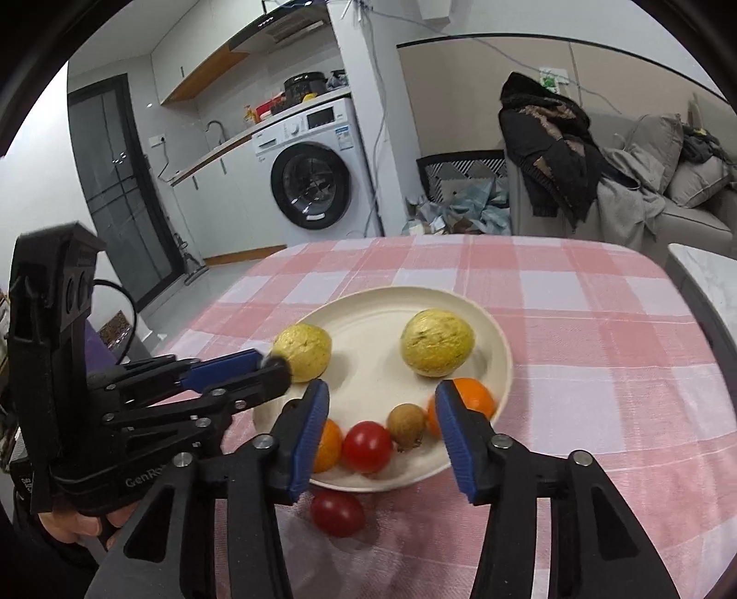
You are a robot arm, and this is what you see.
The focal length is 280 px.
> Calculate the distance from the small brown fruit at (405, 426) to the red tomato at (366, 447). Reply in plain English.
They're about 1.1 inches apart.
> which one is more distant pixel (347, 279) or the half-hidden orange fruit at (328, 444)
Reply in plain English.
It would be pixel (347, 279).
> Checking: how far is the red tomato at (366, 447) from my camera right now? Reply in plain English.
5.6 inches, roughly.
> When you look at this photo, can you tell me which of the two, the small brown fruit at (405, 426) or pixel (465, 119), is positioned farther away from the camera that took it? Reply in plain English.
That would be pixel (465, 119).
